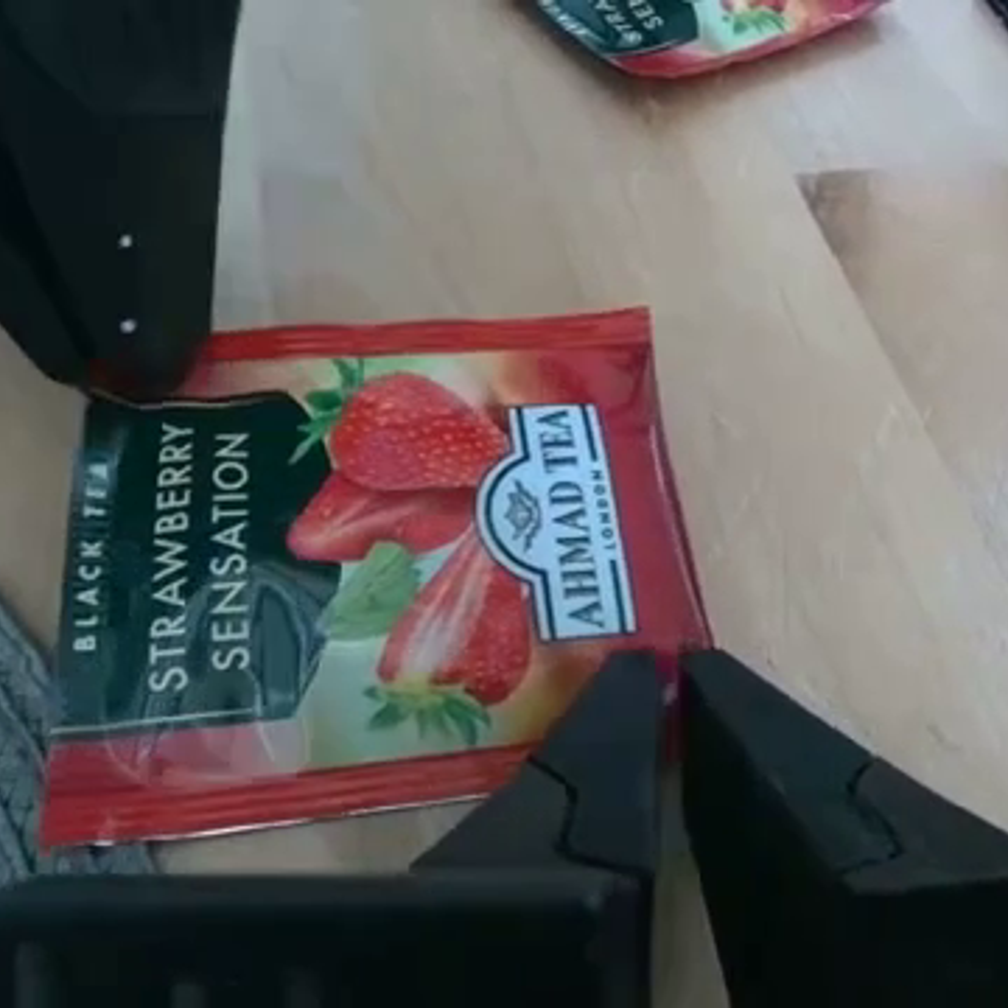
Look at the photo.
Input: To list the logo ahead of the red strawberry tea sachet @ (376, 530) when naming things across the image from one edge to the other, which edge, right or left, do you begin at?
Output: right
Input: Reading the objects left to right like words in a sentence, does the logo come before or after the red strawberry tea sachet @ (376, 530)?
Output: after
